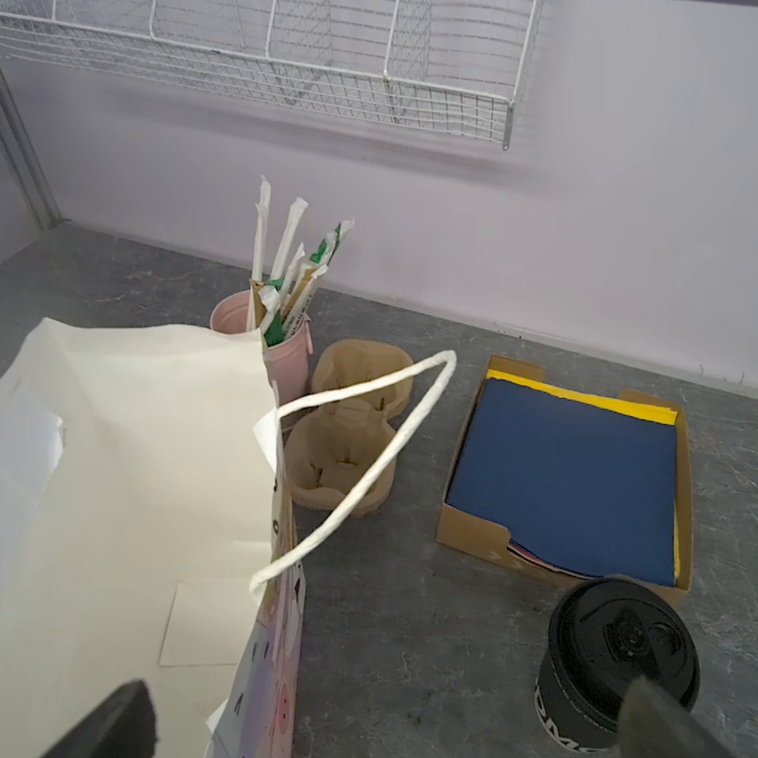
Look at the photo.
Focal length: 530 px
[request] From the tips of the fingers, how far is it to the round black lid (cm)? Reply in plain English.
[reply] Something like 28 cm.
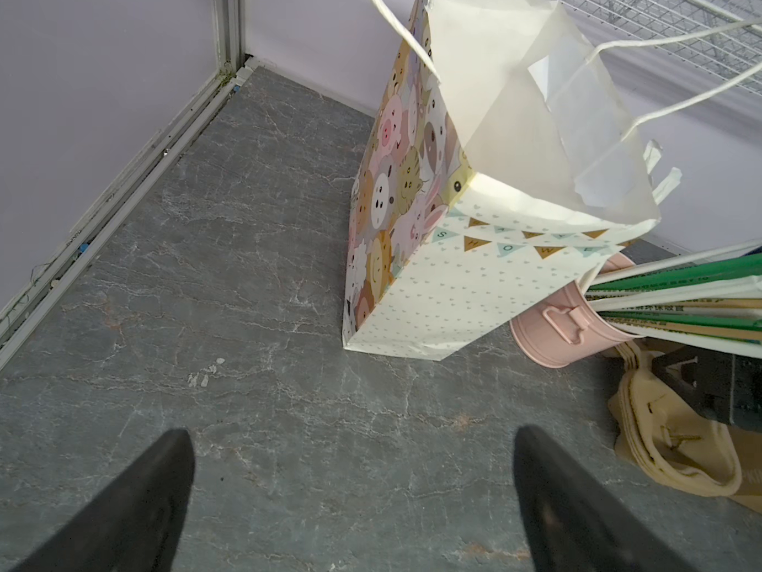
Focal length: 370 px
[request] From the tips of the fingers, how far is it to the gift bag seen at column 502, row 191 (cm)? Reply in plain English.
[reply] Something like 14 cm.
